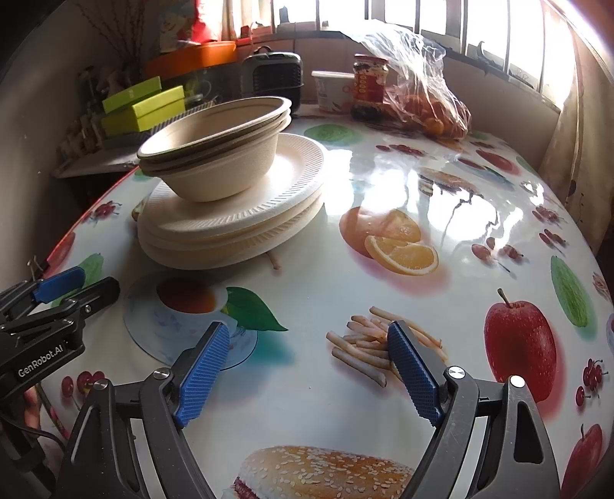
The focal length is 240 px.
Query: At which pixel can you see the fruit-print table, and how far away, in cm? (Use none if it's out of view.)
Result: (441, 184), 22.7cm
Query: Is there a jar in view? True or false?
Result: True.
